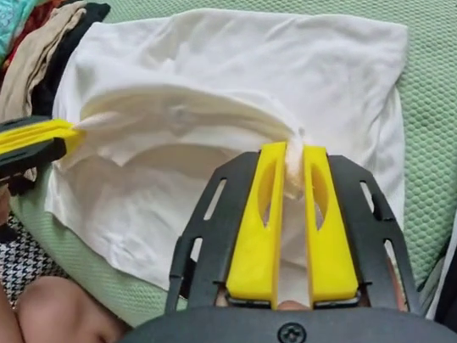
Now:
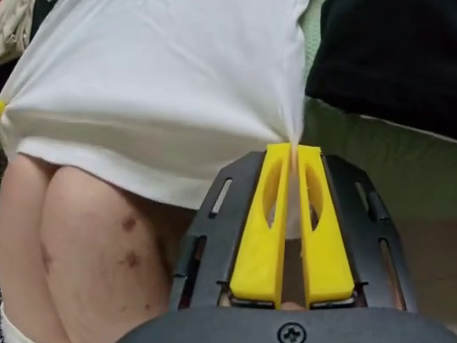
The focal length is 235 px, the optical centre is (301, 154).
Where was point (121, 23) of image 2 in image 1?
[130, 222]
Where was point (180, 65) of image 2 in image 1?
hidden
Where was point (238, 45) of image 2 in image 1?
hidden
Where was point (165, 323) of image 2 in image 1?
on the gripper
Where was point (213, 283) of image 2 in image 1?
on the gripper
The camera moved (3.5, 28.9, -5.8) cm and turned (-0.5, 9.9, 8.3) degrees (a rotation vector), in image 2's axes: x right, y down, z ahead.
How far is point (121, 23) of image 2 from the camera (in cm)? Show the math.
Match in image 1: (130, 222)
Lens distortion: too large to triangulate
Depth ≈ 24.5 cm
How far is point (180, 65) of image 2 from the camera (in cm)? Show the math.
Match in image 1: hidden, so can't triangulate
Depth ≈ 22.8 cm
